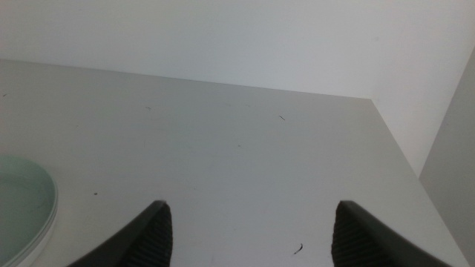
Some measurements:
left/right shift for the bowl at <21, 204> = 21.2 centimetres left
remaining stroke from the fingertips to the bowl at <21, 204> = 17.6 centimetres
